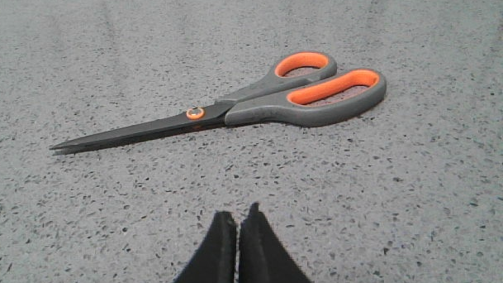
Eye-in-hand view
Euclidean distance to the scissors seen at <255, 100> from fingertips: 133 millimeters
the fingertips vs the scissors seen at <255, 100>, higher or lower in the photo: lower
